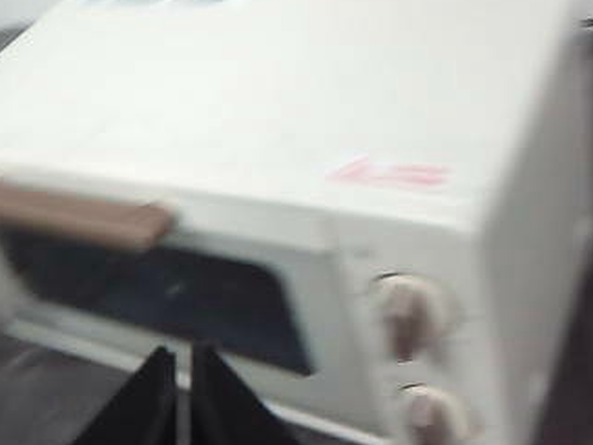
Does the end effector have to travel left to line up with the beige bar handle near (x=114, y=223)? Yes.
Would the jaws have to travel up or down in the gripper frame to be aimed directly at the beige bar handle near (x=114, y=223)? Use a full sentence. In the tool frame, pointing straight at the beige bar handle near (x=114, y=223) requires the gripper to move down.
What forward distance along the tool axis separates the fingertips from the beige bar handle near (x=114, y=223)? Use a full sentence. Depth-wise, along the approach, the beige bar handle near (x=114, y=223) lies in front of the fingers by 26.1 cm.
